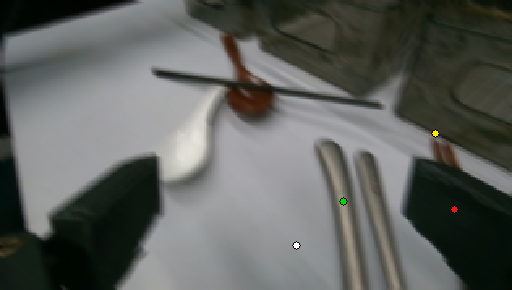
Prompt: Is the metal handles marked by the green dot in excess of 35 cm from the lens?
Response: no

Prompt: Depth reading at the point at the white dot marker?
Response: It's roughly 15 cm from the lens.

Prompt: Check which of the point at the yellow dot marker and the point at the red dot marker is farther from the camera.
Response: I think the point at the yellow dot marker.

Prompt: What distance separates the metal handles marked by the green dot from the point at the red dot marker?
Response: My estimate is 9 cm.

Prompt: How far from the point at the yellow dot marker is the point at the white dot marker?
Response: It comes to 14 cm.

